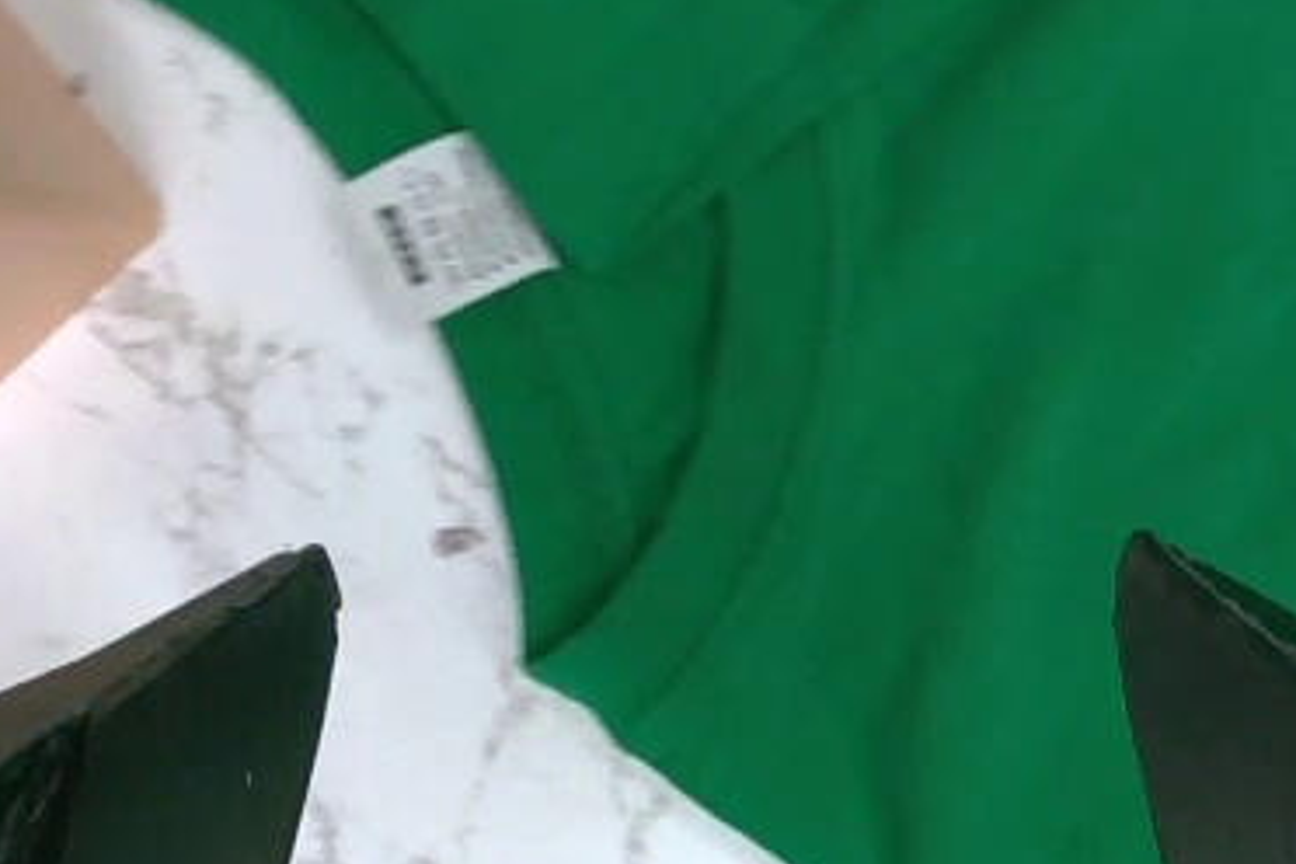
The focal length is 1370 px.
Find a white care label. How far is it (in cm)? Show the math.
Position in the image: (454, 231)
Opposite edges: (414, 148), (482, 297)
Span in the image = √((482 - 414)² + (297 - 148)²) = 164 px
Real span ≈ 3.1 cm
Distance from the camera = focal length × real span / span in the image = 1370 × 3.1 / 164 = 25.9 cm
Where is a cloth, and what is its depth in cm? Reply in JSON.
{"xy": [1099, 54], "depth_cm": 24.0}
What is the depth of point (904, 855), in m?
0.256
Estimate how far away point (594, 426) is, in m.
0.258
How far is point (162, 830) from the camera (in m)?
0.105
